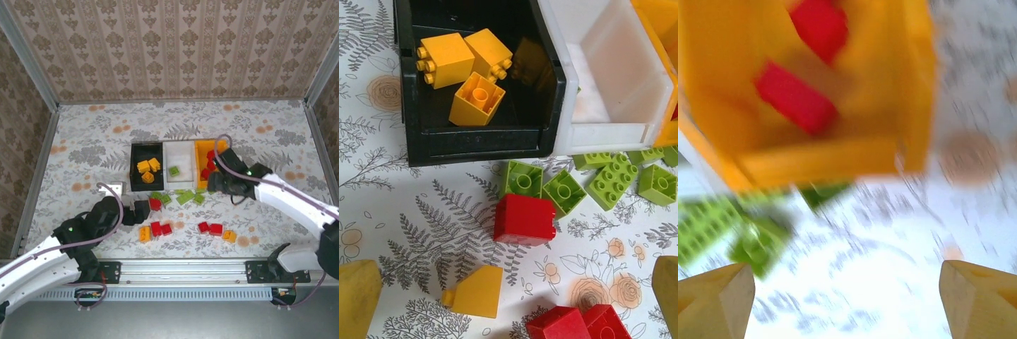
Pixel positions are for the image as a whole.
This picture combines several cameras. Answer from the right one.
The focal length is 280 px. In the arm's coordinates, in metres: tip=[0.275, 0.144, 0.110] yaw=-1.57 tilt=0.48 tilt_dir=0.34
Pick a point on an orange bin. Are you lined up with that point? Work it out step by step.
Orange bin: at (828, 162)
Spot straight below the gripper: (870, 222)
Offset right in the image ≈ -0.019 m
Offset up in the image ≈ 0.041 m
Image right, in the arm's axes = (cos(yaw), sin(yaw)) = (cos(-1.57), sin(-1.57)) = (0.001, -1.000)
Image up, in the arm's axes = (-sin(yaw), cos(yaw)) = (1.000, 0.001)
Move = offset right · image right + offset up · image up = -0.019 · (0.001, -1.000) + 0.041 · (1.000, 0.001) = (0.041, 0.019) m
Goal = tip + move = (0.275, 0.144) + (0.041, 0.019) = (0.316, 0.163) m
Length of the move = √(0.041² + 0.019²) = 0.045 m
Lined up (within 0.02 m)? 0.045 ≥ 0.02, so no
